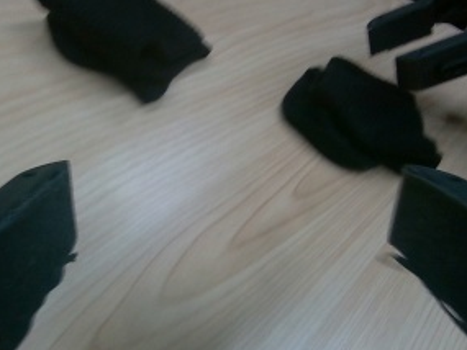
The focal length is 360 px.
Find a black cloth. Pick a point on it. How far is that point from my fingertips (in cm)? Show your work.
Where the fingertips would meet: pixel (230, 190), depth: about 11.4 cm
Black cloth: pixel (348, 110), depth: about 21.0 cm
Forward = object depth - fingertip depth = 21.0 - 11.4 = 9.6 cm
Right of the fingertips: about 7.8 cm
Down from the fingertips: about -4.1 cm
Total distance = sqrt(forward^2 + right^2 + down^2) = sqrt(9.6^2 + 7.8^2 + (-4.1)^2) = 13.0 cm
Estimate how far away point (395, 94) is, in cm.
23.9
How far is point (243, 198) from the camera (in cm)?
17.3
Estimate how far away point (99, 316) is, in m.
0.121
